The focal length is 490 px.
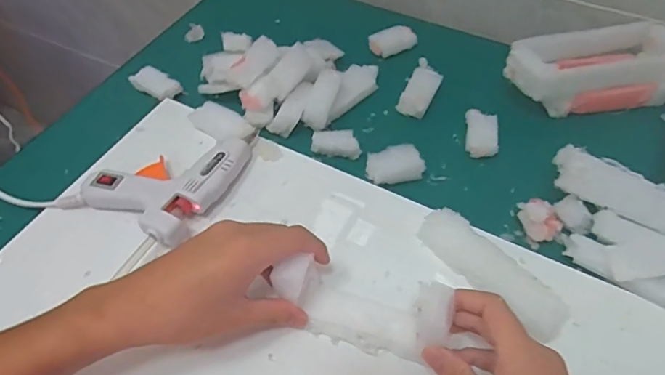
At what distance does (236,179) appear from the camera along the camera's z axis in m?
0.46

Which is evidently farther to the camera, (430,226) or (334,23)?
(334,23)

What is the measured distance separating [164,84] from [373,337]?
35.7cm

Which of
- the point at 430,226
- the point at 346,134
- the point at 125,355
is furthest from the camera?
the point at 346,134

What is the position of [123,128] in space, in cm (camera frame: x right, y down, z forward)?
(-21.7, -6.2, 51.3)

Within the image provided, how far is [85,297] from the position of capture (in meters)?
0.30

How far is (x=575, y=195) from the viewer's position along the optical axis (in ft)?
1.38

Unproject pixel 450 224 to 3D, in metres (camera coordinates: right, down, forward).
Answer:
(0.099, 0.031, 0.412)

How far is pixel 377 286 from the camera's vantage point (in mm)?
391

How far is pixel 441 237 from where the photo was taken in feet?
1.35

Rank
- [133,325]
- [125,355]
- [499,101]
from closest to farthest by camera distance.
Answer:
[133,325] → [125,355] → [499,101]

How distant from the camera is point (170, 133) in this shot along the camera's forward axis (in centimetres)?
49.5

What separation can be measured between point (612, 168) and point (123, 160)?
17.31 inches

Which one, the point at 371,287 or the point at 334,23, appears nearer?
the point at 371,287

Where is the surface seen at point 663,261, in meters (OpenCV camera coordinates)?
(0.253, 0.057, 0.377)

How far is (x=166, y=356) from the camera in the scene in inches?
14.09

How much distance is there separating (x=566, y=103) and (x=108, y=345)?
46.9cm

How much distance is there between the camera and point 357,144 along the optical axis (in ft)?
1.55

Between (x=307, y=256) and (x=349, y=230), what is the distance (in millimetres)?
95

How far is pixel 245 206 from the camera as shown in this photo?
44.4 cm

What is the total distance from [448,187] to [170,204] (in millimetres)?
251

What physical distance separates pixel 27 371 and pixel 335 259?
22.2 centimetres

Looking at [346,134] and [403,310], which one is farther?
[346,134]
